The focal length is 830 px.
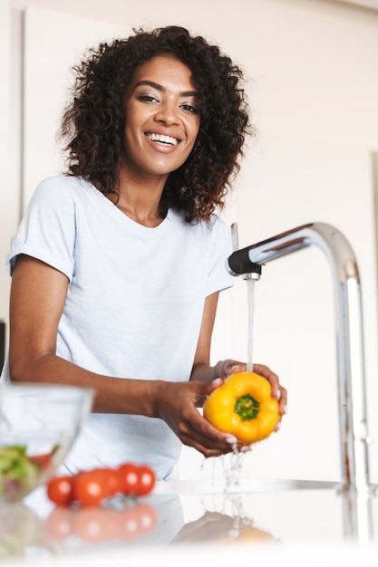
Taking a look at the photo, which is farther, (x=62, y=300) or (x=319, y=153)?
(x=319, y=153)

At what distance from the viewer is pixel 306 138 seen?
145 inches

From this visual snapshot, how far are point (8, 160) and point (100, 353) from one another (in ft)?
4.73

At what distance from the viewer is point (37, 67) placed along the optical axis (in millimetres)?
2957

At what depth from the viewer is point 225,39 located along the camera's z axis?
3541mm

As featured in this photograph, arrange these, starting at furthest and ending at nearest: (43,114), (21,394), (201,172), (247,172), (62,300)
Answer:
(247,172) → (43,114) → (201,172) → (62,300) → (21,394)

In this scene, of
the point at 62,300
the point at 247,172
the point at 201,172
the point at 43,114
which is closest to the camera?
the point at 62,300

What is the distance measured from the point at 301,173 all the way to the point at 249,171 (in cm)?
27

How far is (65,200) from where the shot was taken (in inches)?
63.3

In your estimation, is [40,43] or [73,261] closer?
[73,261]

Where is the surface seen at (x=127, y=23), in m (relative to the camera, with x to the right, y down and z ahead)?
(-0.25, -1.05, 3.32)

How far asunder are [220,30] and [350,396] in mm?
2793

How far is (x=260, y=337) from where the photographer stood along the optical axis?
344cm

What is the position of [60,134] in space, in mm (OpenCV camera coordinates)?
(-325, -376, 2086)

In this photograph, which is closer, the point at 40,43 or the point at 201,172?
the point at 201,172

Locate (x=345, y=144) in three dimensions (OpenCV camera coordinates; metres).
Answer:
(0.72, -0.64, 3.78)

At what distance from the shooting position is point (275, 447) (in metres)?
3.35

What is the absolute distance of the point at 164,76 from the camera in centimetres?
178

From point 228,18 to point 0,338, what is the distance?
182 centimetres

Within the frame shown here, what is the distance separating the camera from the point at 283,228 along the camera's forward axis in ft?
11.6

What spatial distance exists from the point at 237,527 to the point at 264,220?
2761mm

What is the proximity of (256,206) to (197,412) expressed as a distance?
2.40 m

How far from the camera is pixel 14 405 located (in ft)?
2.64
